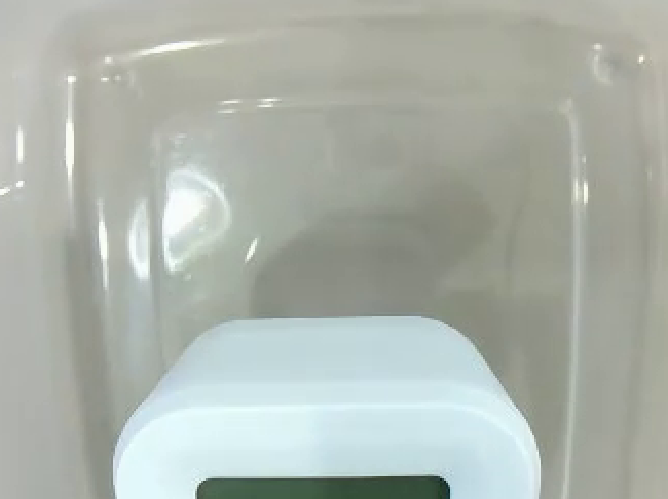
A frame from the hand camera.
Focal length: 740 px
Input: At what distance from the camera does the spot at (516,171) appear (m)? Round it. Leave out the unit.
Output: 0.19
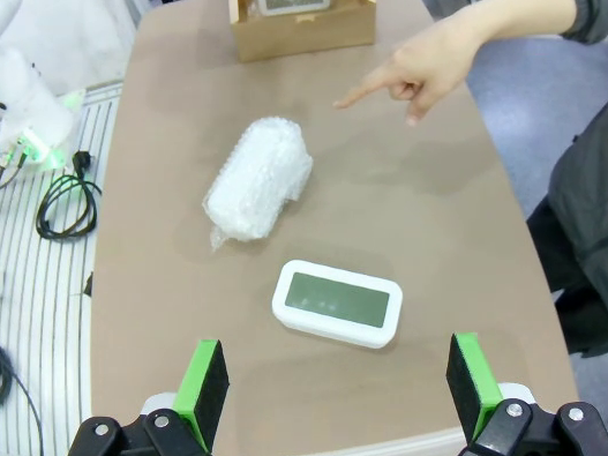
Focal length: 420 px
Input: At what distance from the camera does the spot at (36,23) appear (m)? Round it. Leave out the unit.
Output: 1.48
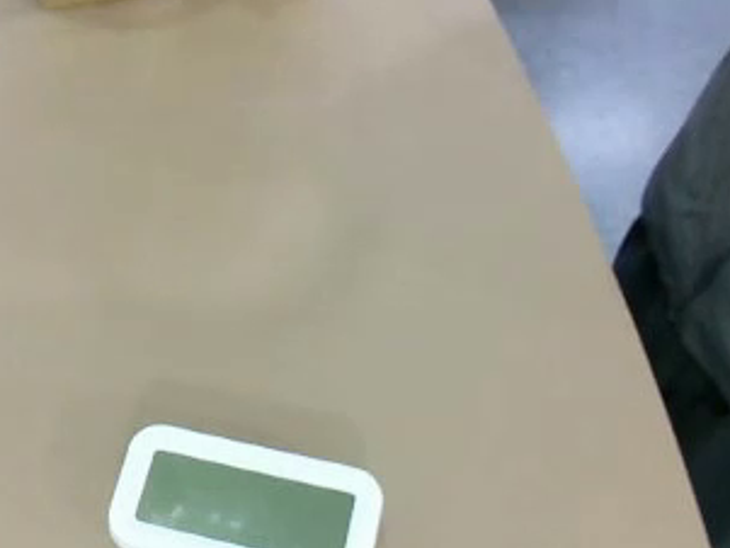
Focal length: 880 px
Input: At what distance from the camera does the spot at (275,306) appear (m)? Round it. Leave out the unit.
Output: 0.55
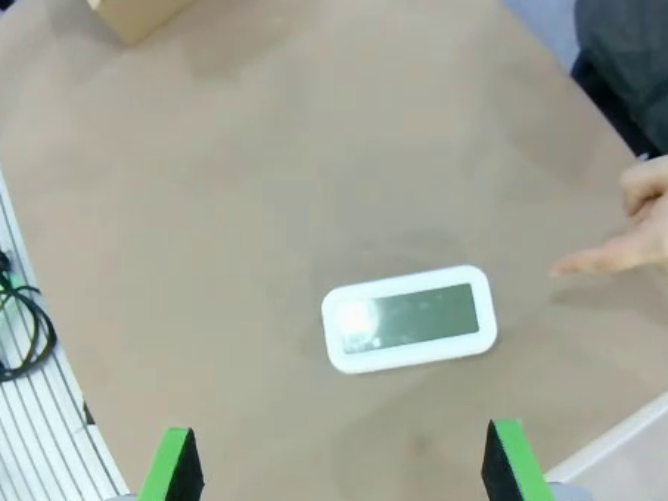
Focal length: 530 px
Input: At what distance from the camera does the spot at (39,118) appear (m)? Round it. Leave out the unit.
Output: 0.61
